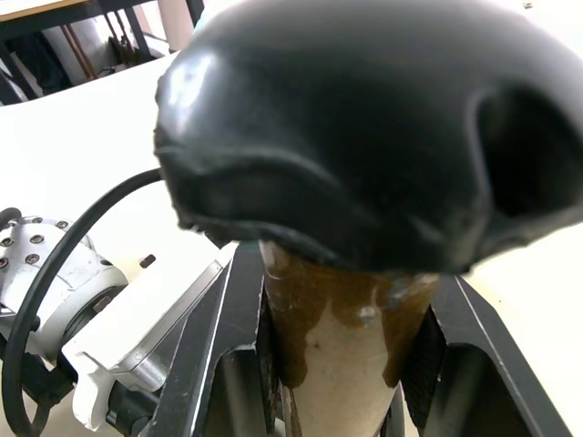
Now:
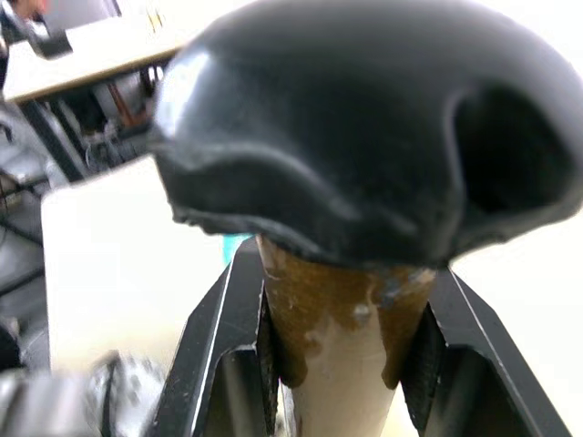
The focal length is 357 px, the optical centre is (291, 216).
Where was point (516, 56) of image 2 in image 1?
moved
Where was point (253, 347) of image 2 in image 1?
on the gripper
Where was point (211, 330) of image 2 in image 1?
on the gripper
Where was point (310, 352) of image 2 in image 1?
on the gripper
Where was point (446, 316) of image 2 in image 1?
on the gripper
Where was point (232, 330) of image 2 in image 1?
on the gripper
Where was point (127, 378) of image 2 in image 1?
[25, 239]
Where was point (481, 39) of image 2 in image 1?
moved
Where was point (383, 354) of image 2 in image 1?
on the gripper
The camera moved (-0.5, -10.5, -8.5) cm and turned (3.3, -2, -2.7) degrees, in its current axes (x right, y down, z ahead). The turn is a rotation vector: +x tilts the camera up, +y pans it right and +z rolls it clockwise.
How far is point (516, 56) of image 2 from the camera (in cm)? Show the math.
Match in image 1: it moved, so can't triangulate
Estimated depth ≈ 4.7 cm
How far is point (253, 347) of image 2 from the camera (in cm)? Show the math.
Match in image 1: it moves with the camera, so can't triangulate
Estimated depth ≈ 5.5 cm
